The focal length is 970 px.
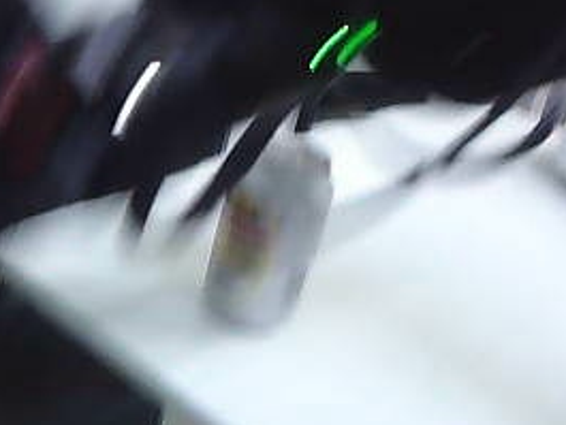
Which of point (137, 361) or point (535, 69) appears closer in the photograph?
point (535, 69)

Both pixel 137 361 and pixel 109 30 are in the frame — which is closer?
pixel 109 30

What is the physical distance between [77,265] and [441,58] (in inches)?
15.64

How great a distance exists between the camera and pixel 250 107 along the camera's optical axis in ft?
1.050

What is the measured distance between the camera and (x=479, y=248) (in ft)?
2.673

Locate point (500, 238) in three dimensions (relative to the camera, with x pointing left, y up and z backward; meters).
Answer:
(-0.188, -0.022, -0.846)

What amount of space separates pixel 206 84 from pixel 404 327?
412 mm

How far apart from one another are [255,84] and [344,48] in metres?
0.033

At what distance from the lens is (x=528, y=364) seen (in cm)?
67.5

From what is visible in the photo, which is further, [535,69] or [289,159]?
[289,159]

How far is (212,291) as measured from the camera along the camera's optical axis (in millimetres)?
633

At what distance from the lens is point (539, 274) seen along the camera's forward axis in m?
0.799

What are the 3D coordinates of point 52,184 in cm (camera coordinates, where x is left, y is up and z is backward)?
(6.6, 0.8, -27.4)

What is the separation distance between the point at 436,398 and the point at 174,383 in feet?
0.551

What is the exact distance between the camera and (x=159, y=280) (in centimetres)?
65.8

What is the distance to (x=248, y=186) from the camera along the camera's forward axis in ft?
1.919

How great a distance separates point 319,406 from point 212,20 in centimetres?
32.9

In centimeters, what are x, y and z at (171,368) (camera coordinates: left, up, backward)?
(6.7, -9.4, -57.9)

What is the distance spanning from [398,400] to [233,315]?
117mm

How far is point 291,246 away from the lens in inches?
23.61

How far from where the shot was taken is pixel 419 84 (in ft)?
1.056
